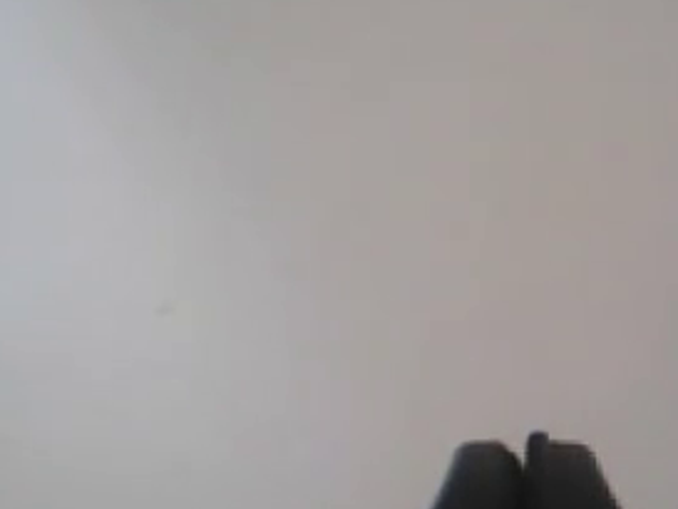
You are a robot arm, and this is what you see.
Point (150, 122) is at a depth of 33.5 cm.
Looking through the camera, point (167, 103) is about 33.8 cm away.
The image puts point (70, 386) at a depth of 28.3 cm.
Of point (122, 371) and point (294, 58), the one nearer the lens is point (122, 371).
Seen from the camera, point (572, 336) lies at a depth of 25.5 cm.
